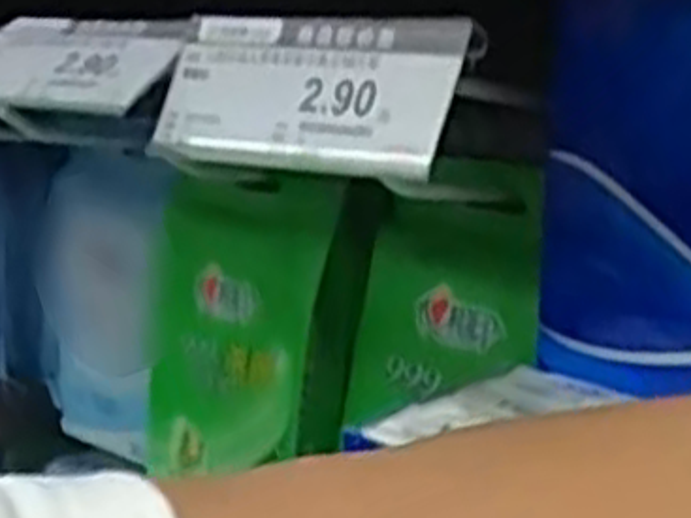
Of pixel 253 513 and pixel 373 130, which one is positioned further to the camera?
pixel 373 130

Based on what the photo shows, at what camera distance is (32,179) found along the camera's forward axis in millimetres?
609

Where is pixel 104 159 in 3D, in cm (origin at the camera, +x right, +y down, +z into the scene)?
(-10.6, -4.4, 56.5)

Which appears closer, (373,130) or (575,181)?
(373,130)

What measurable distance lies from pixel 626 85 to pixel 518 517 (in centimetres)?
27.6

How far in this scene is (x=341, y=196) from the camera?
442 mm

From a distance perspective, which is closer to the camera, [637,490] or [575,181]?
[637,490]

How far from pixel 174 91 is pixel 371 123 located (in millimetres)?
75

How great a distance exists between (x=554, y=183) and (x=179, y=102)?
4.34 inches

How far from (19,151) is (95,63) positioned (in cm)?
21.4

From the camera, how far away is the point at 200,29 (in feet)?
1.228

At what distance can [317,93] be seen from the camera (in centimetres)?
34.7

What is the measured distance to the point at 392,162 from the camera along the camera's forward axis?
31.3 cm

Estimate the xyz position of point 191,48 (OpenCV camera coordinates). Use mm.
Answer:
(-45, -62, 378)

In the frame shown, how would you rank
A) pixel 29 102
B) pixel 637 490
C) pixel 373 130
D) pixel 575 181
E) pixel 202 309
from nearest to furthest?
pixel 637 490
pixel 373 130
pixel 575 181
pixel 29 102
pixel 202 309

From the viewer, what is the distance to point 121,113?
0.376m

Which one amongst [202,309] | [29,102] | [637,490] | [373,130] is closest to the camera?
[637,490]

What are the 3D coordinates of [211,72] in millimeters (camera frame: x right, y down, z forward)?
(-39, -54, 376)

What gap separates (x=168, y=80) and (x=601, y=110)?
14.4 cm

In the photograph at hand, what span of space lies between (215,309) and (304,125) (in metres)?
0.146

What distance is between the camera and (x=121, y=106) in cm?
37.7

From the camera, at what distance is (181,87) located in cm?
38.1

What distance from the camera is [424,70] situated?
324mm
